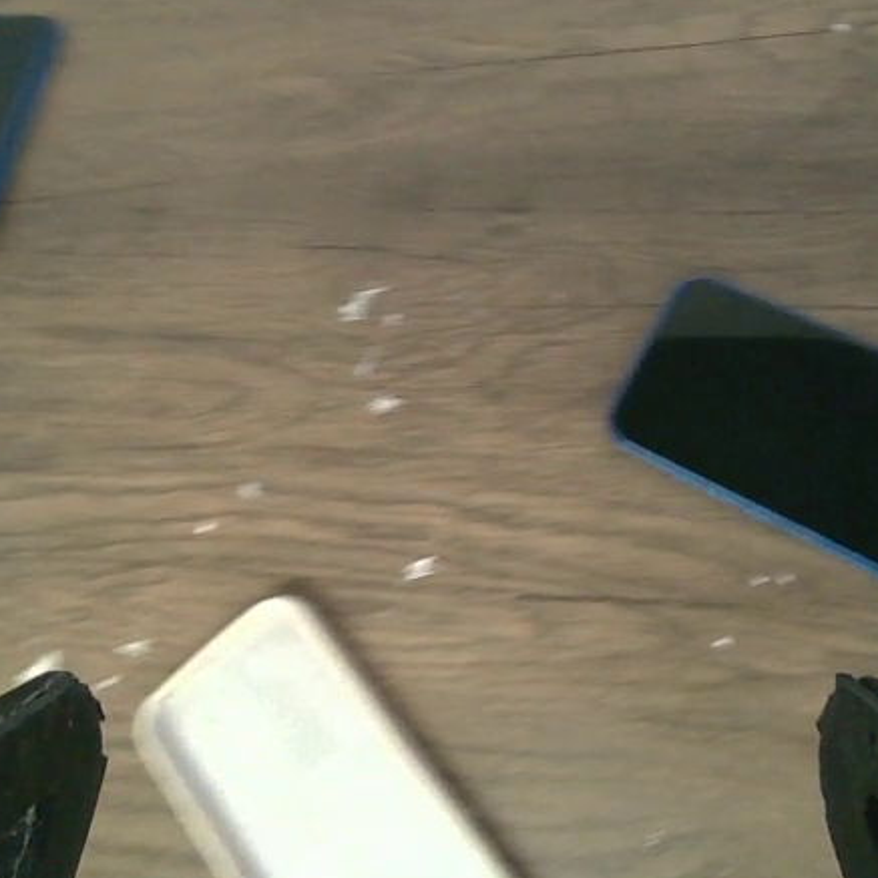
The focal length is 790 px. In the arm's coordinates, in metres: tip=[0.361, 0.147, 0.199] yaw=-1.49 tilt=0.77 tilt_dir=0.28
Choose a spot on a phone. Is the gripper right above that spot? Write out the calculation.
Phone: at (876, 457)
Going straight down, the gripper lands at: (560, 709)
Error right in the picture: about 0.109 m
Error up in the picture: about 0.080 m
Picture right, in the arm's axes = (cos(yaw), sin(yaw)) = (cos(-1.49), sin(-1.49)) = (0.081, -0.997)
Picture up, in the arm's axes = (-sin(yaw), cos(yaw)) = (0.997, 0.081)
Move = error right * picture right + error up * picture up = 0.109 * (0.081, -0.997) + 0.080 * (0.997, 0.081) = (0.089, -0.102) m
Target = tip + move = (0.361, 0.147) + (0.089, -0.102) = (0.450, 0.045) m
Length of the move = sqrt(0.089^2 + (-0.102)^2) = 0.135 m
Lined up (within 0.02 m)? 0.135 >= 0.02, so no
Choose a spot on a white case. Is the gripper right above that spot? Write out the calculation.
White case: at (314, 812)
Going straight down, the gripper lands at: (560, 709)
Error right in the picture: about -0.086 m
Error up in the picture: about -0.035 m
Picture right, in the arm's axes = (cos(yaw), sin(yaw)) = (cos(-1.49), sin(-1.49)) = (0.081, -0.997)
Picture up, in the arm's axes = (-sin(yaw), cos(yaw)) = (0.997, 0.081)
Move = error right * picture right + error up * picture up = -0.086 * (0.081, -0.997) + (-0.035) * (0.997, 0.081) = (-0.042, 0.083) m
Target = tip + move = (0.361, 0.147) + (-0.042, 0.083) = (0.319, 0.230) m
Length of the move = sqrt((-0.042)^2 + 0.083^2) = 0.093 m
Lined up (within 0.02 m)? 0.093 >= 0.02, so no
